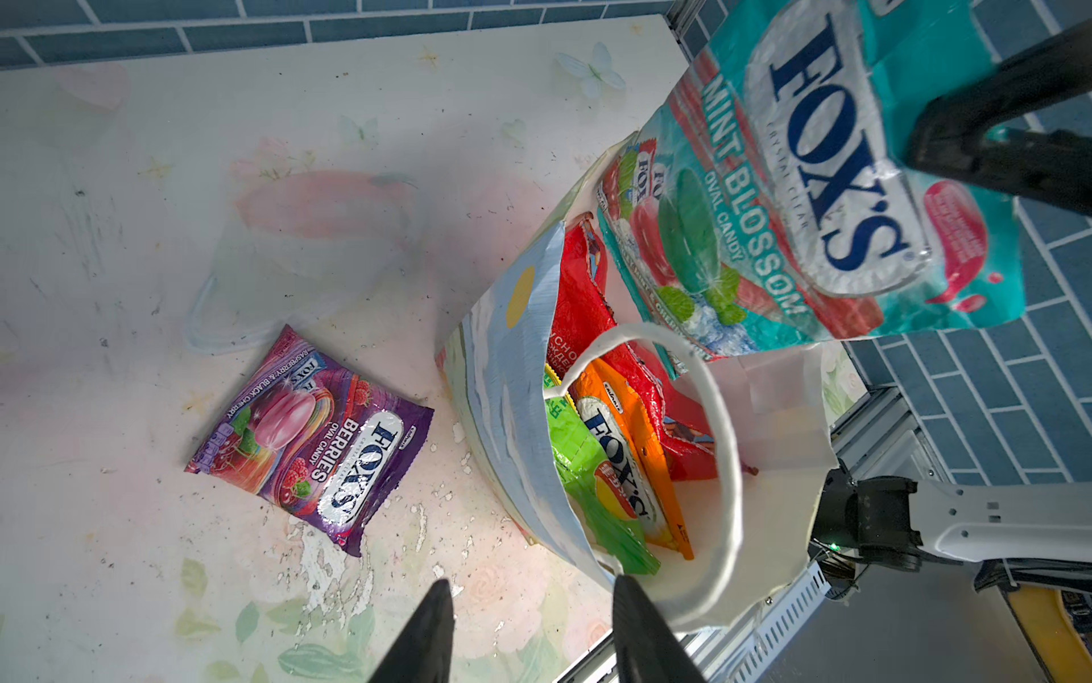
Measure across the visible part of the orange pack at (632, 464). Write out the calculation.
True size ~ 3.5 cm
Edges: (616, 473), (662, 449)
Size in the image = sqrt((662 - 616)**2 + (473 - 449)**2) = 52 px
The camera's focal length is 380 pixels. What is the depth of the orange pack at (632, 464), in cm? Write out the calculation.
Depth = focal length * true size / size in the image = 380 * 3.5 / 52 = 25.6 cm
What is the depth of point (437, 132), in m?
0.48
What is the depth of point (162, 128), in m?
0.38
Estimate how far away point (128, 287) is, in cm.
34.3
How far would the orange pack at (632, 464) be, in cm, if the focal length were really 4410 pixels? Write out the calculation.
Depth = focal length * true size / size in the image = 4410 * 3.5 / 52 = 296.8 cm
